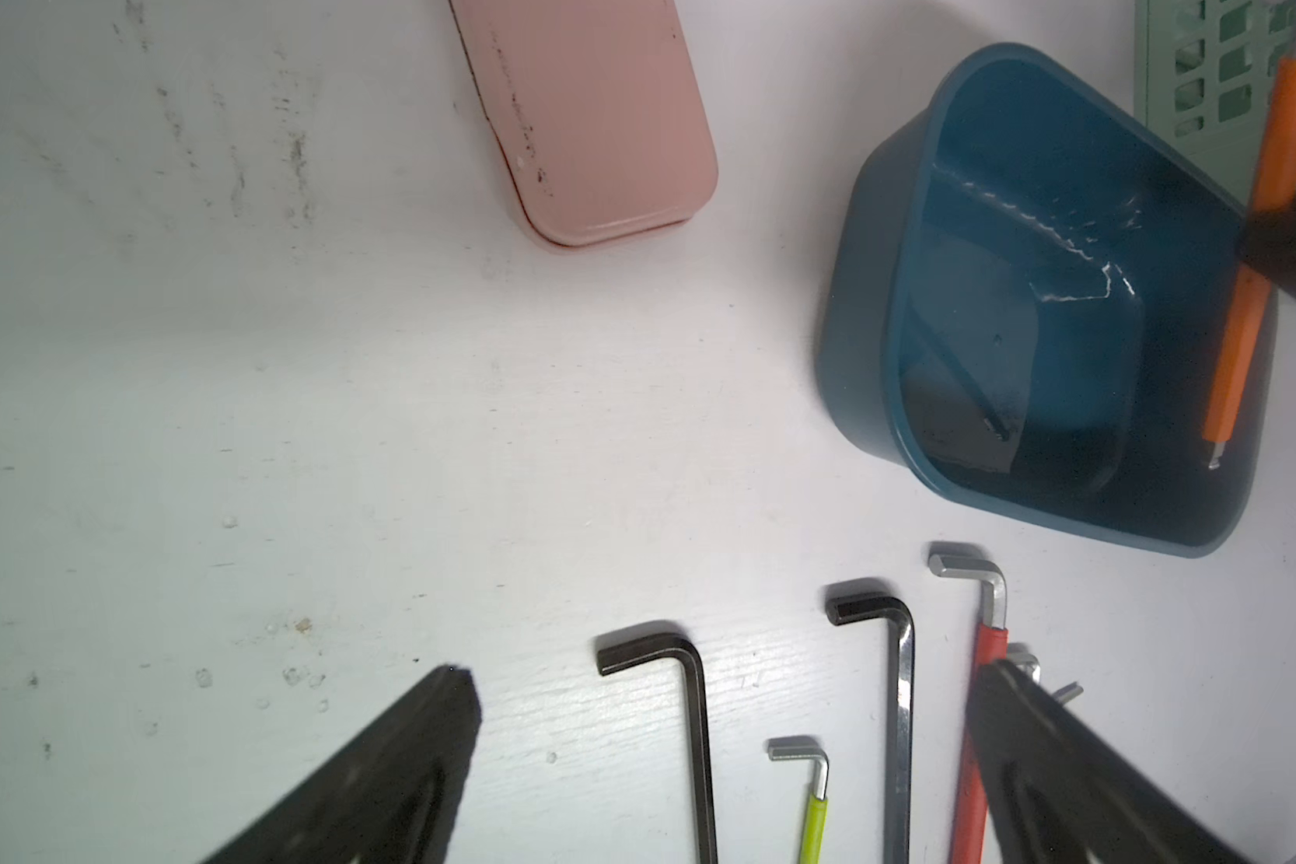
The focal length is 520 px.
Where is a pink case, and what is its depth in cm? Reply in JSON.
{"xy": [561, 0], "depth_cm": 16.9}
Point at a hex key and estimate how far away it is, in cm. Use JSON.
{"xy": [660, 645], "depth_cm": 20.9}
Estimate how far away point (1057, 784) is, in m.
0.072
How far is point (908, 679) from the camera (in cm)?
26.1
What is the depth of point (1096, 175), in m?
0.248
